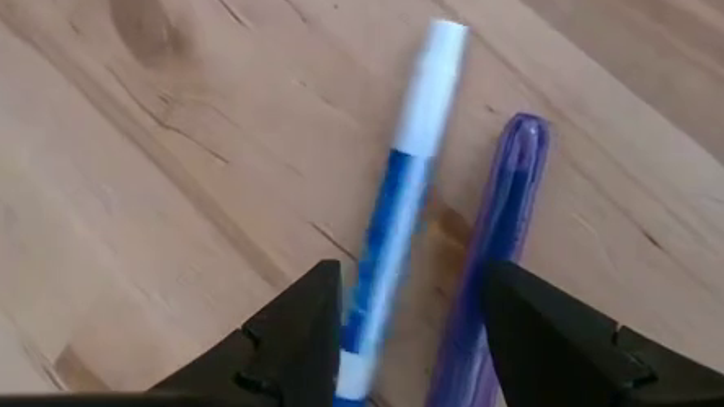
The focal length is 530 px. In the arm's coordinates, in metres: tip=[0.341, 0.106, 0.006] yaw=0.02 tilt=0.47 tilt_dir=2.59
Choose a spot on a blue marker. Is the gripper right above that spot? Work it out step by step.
Blue marker: pixel (432, 83)
Spot straight below the gripper: (445, 259)
Error right in the picture ≈ -0.002 m
Error up in the picture ≈ 0.041 m
Picture right, in the arm's axes = (cos(yaw), sin(yaw)) = (cos(0.02), sin(0.02)) = (1.000, 0.020)
Picture up, in the arm's axes = (-sin(yaw), cos(yaw)) = (-0.020, 1.000)
Move = error right × picture right + error up × picture up = -0.002 × (1.000, 0.020) + 0.041 × (-0.020, 1.000) = (-0.003, 0.041) m
New position = tip + move = (0.341, 0.106) + (-0.003, 0.041) = (0.338, 0.147) m
Distance to move = √((-0.003)² + 0.041²) = 0.041 m
Lined up (within 0.02 m)? 0.041 ≥ 0.02, so no
